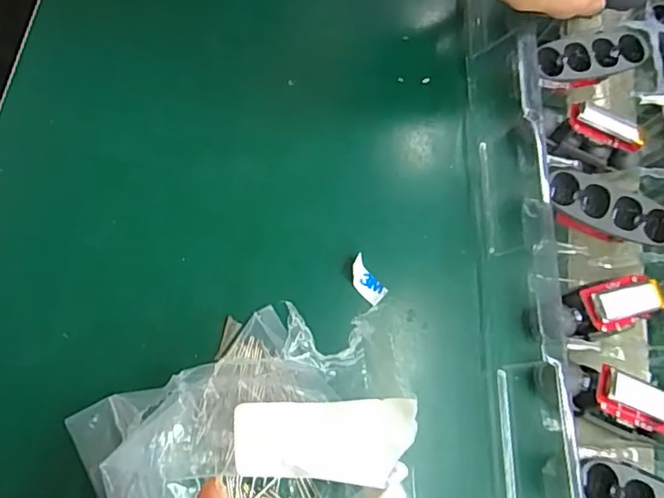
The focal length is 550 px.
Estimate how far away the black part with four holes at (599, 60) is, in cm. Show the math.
Endpoints: (537, 65), (648, 48)
True size ~ 5.9 cm
Size in pixels = sqrt((648 - 537)**2 + (65 - 48)**2) = 112 px
Depth = focal length * true size / size in pixels = 550 * 5.9 / 112 = 29.0 cm
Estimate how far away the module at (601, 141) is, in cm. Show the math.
Endpoints: (557, 123), (638, 152)
True size ~ 4.4 cm
Size in pixels = sqrt((638 - 557)**2 + (152 - 123)**2) = 86 px
Depth = focal length * true size / size in pixels = 550 * 4.4 / 86 = 28.1 cm
